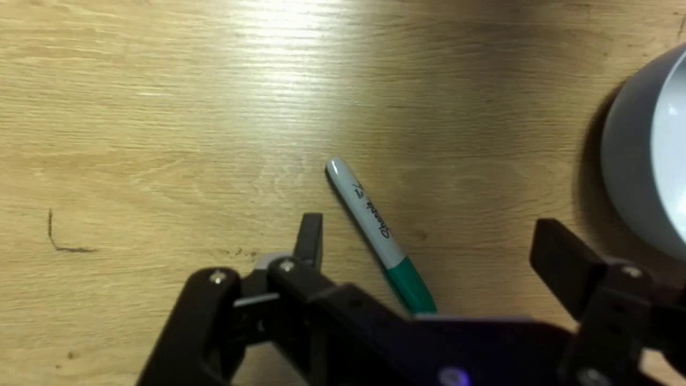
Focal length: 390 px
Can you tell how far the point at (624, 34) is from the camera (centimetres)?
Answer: It's about 32.2 cm away.
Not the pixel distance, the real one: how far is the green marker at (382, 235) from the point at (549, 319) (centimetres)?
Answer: It's about 15.9 cm.
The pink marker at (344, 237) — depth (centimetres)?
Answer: I don't see a pink marker.
